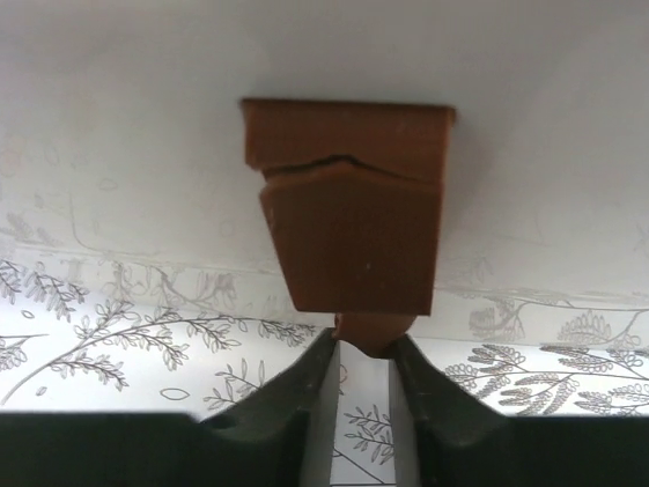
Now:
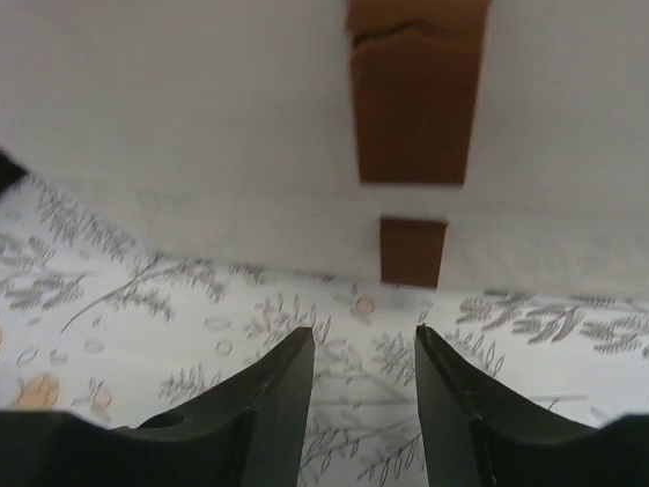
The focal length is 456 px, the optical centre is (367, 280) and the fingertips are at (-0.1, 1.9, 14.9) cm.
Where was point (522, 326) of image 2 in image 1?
[510, 396]
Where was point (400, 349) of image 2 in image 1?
[376, 423]
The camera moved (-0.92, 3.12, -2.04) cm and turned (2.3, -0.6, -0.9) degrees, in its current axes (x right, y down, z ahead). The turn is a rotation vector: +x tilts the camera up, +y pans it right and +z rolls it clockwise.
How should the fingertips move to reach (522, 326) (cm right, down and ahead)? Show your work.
Match in image 1: (510, 396)
Lens distortion: small
Without the rotation = (510, 396) rotated by (-2.3, 0.6, 0.9) degrees = (515, 418)
Shift in y = 418 - 326 = 92 px
Pixels from centre = 418 - 280 = 138 px
Depth = (focal length · move down - pixels from centre · move ahead) / shift = (456 · 3.12 - 138 · (-2.04)) / 92 = (1422.72 - (-281.52)) / 92 = 1704.24 / 92 = 18.5 cm
Right of the camera = (x - centre x) · depth / focal length = (522 - 367) · 18.5 / 456 = 6.3 cm
Down from the camera = (y - centre y) · depth / focal length = (326 - 280) · 18.5 / 456 = 1.9 cm
Offset = (right, down, depth) - fingertips = (6.3, 1.9, 18.5) - (-0.1, 1.9, 14.9) = (6.4, 0.0, 3.6) cm
Between the fingers? no
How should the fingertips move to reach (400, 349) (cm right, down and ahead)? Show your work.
Match in image 1: (376, 423)
Lens distortion: small
Without the rotation = (376, 423) rotated by (-2.3, 0.6, 0.9) degrees = (379, 444)
Shift in y = 444 - 349 = 95 px
Pixels from centre = 444 - 280 = 164 px
Depth = (focal length · move down - pixels from centre · move ahead) / shift = (456 · 3.12 - 164 · (-2.04)) / 95 = (1422.72 - (-334.56)) / 95 = 1757.28 / 95 = 18.5 cm
Right of the camera = (x - centre x) · depth / focal length = (400 - 367) · 18.5 / 456 = 1.3 cm
Down from the camera = (y - centre y) · depth / focal length = (349 - 280) · 18.5 / 456 = 2.8 cm
Offset = (right, down, depth) - fingertips = (1.3, 2.8, 18.5) - (-0.1, 1.9, 14.9) = (1.4, 0.9, 3.6) cm
Between the fingers? no
